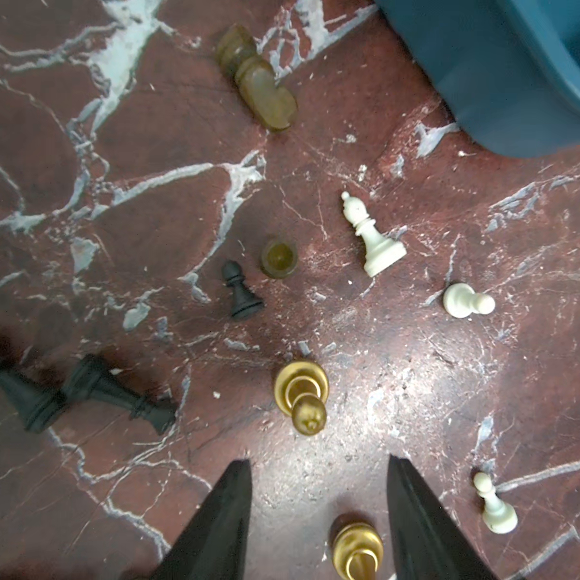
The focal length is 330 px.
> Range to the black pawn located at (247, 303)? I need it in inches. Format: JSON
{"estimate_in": 5.3}
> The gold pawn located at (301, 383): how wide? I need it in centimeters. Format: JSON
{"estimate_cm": 2.3}
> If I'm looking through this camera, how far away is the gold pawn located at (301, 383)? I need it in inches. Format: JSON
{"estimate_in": 5.6}
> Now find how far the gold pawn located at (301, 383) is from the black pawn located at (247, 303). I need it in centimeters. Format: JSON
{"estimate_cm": 4.1}
